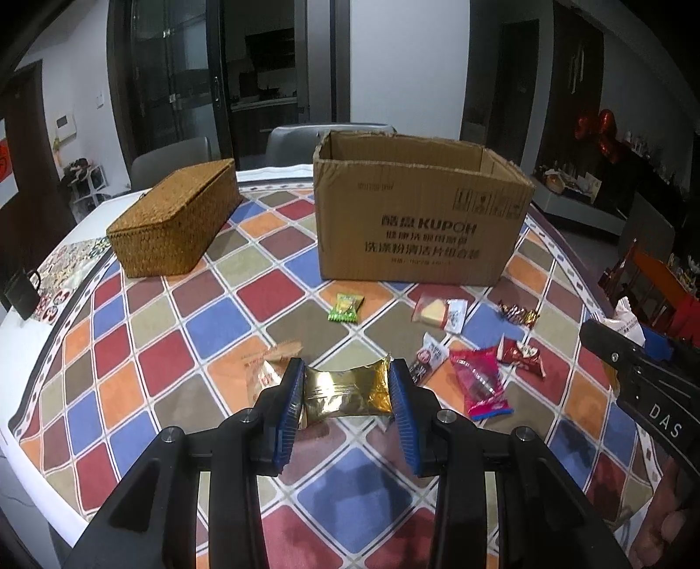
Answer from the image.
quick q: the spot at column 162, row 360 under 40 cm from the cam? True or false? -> true
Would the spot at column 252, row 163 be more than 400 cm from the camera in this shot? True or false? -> false
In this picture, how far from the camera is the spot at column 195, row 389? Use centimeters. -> about 22.1 cm
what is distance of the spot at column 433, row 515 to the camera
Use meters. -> about 0.147 m
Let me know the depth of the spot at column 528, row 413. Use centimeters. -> about 19.8 cm
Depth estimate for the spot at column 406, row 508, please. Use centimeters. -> about 15.4 cm
